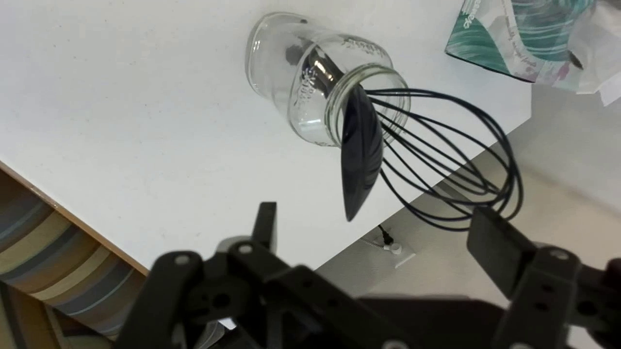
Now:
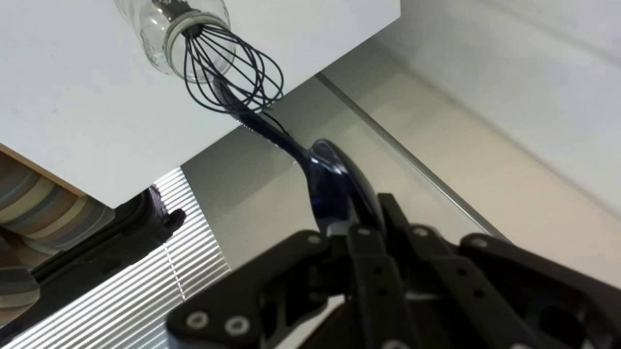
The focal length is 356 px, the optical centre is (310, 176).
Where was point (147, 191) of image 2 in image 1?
hidden
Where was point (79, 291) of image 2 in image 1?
out of view
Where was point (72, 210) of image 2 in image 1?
hidden
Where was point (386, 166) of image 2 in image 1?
hidden
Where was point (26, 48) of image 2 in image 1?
[189, 180]
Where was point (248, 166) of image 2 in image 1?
[346, 268]
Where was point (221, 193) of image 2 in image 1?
hidden
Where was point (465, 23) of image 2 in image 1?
[592, 115]
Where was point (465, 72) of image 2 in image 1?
[597, 166]
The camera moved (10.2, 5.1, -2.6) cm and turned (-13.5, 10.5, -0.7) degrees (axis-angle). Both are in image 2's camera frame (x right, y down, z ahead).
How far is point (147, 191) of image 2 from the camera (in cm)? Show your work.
Match in image 1: hidden, so can't triangulate
Estimated depth ≈ 102.1 cm
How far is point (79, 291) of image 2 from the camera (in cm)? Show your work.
Match in image 1: out of view, so can't triangulate
Estimated depth ≈ 102.6 cm
